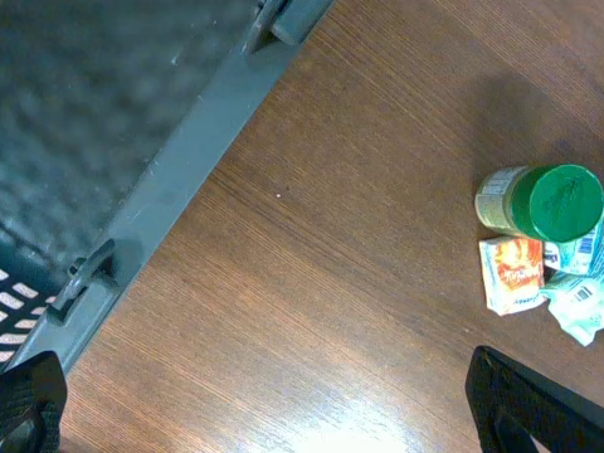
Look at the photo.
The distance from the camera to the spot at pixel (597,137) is 17.6 inches.
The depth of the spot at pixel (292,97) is 15.7 inches.
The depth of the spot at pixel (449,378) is 17.8 inches.
